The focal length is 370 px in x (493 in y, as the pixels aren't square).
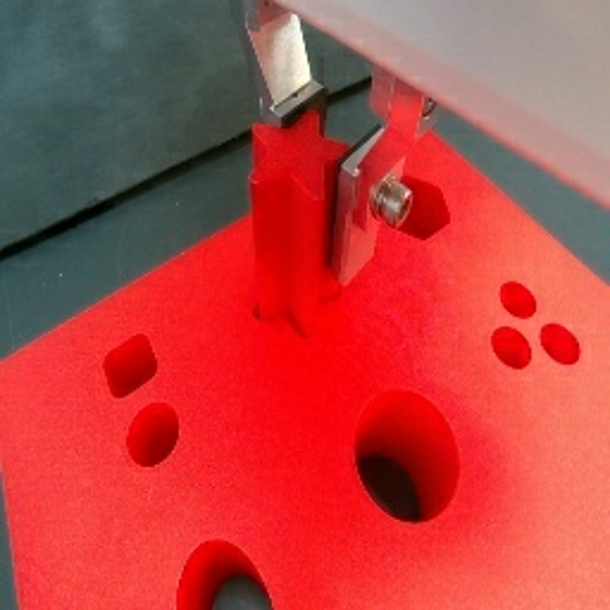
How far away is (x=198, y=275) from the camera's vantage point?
16.6 centimetres

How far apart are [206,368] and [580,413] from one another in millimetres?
138

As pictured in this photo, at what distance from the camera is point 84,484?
12.5 centimetres

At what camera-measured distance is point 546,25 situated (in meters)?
0.060

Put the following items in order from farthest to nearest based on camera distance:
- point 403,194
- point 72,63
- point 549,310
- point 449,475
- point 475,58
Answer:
point 72,63 → point 549,310 → point 449,475 → point 403,194 → point 475,58

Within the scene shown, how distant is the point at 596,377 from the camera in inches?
5.50

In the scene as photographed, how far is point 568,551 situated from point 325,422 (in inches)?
3.14

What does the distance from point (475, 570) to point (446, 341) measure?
0.062 meters

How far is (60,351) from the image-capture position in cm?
14.9

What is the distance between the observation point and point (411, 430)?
0.148 meters

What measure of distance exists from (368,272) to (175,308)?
0.276 feet

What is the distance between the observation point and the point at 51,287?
231 mm

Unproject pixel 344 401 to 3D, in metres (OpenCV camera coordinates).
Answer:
(0.017, 0.026, 0.137)

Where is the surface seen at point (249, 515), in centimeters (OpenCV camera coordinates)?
(-1.6, 5.0, 12.0)

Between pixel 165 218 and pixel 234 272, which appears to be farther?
pixel 165 218

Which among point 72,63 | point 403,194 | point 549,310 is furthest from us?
point 72,63

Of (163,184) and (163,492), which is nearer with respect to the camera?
(163,492)

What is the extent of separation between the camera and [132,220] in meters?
0.258

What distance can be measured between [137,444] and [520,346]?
0.498 feet

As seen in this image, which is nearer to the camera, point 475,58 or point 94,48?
point 475,58

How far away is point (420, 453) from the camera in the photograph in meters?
0.150

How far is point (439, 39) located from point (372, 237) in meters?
0.071

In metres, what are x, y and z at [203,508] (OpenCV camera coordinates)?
(-0.031, 0.049, 0.121)
